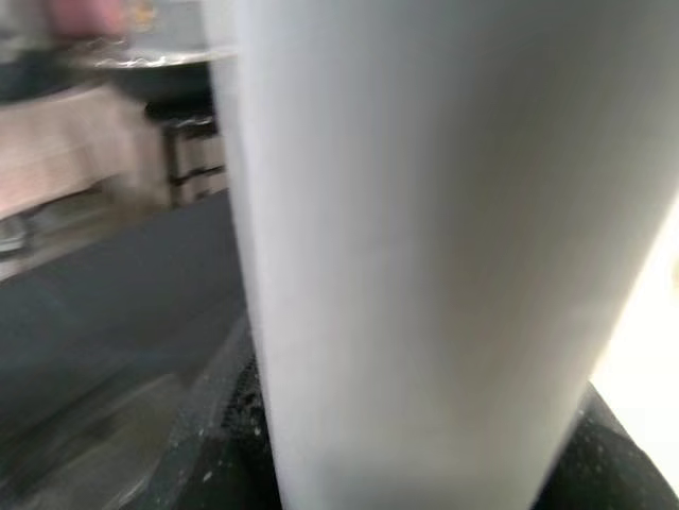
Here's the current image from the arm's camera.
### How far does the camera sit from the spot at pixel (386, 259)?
2.1 in.

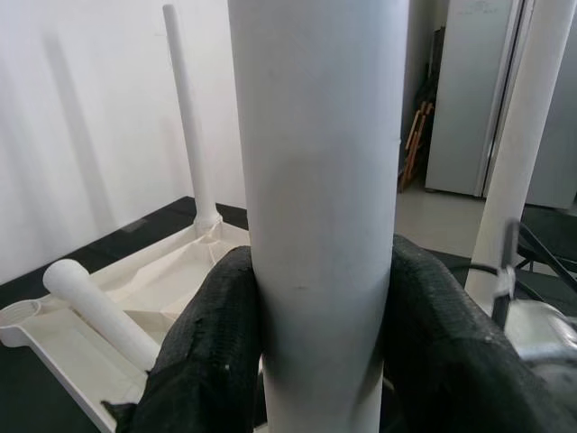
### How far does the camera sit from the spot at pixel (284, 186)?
2.6 in.

